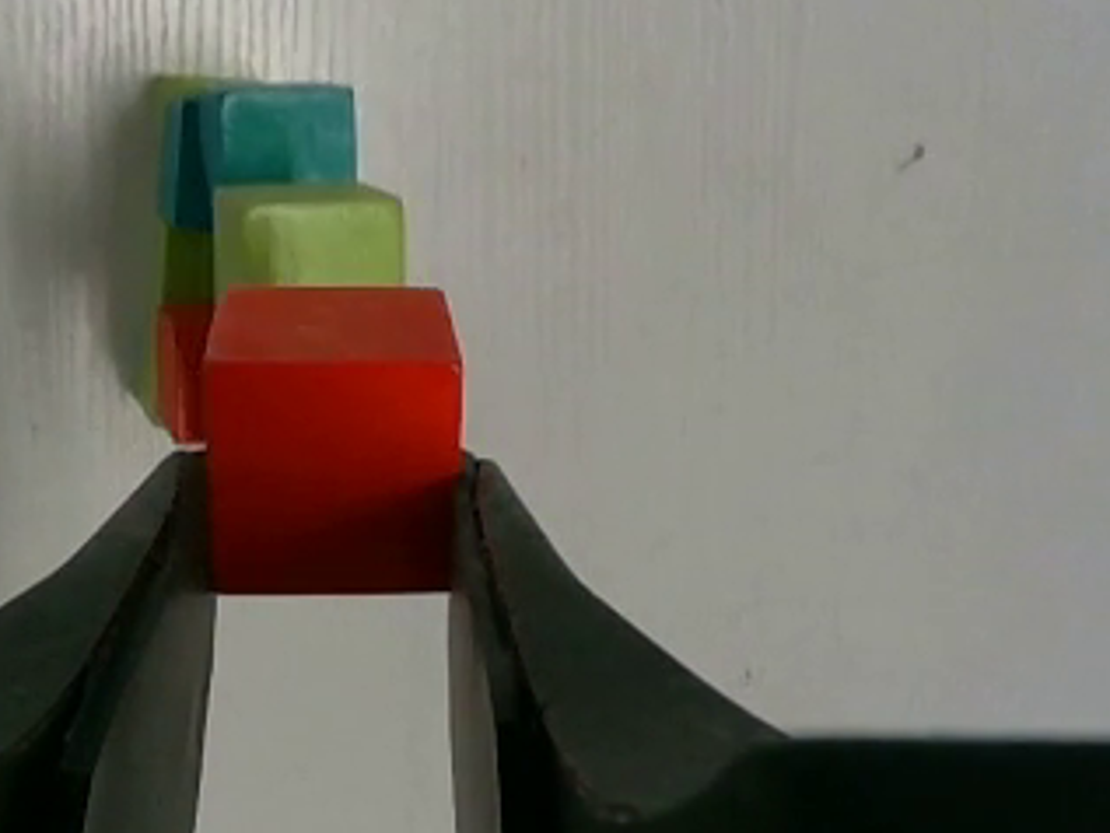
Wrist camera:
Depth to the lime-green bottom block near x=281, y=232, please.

19.3 centimetres.

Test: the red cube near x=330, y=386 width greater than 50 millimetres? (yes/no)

No.

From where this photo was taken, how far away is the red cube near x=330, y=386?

13.3 centimetres.

